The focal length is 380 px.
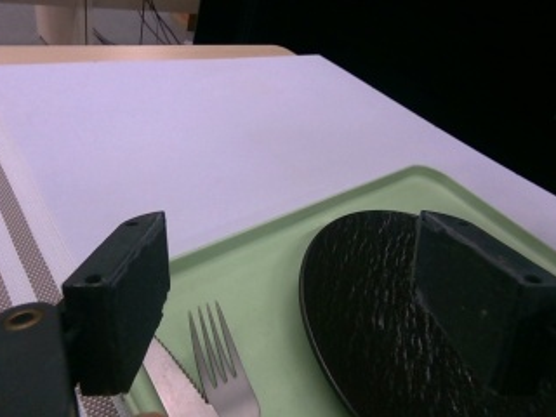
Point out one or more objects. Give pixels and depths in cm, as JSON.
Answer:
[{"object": "fork", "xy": [225, 365], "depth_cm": 20.2}]

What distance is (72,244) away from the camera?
9.23 inches

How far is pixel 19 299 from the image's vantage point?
7.75 inches

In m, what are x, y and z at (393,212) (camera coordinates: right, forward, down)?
(0.097, 0.323, 0.004)

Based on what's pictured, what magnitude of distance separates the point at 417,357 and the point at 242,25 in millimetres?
1489

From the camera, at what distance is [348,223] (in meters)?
0.30

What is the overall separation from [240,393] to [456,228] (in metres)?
0.15

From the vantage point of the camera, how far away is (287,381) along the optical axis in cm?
20.6

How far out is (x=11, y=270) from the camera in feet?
0.68

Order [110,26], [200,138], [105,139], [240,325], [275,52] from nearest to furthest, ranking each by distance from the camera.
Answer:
[240,325] → [105,139] → [200,138] → [275,52] → [110,26]

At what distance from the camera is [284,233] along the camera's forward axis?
0.972 ft

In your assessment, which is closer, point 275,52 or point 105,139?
point 105,139

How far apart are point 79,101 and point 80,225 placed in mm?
170

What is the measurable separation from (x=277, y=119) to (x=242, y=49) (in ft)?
0.88

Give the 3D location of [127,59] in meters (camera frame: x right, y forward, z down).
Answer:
(-0.196, 0.481, -0.194)

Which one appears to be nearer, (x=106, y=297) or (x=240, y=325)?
(x=106, y=297)

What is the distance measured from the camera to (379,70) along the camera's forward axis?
3.797 ft

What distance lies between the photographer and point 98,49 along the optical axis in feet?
1.58
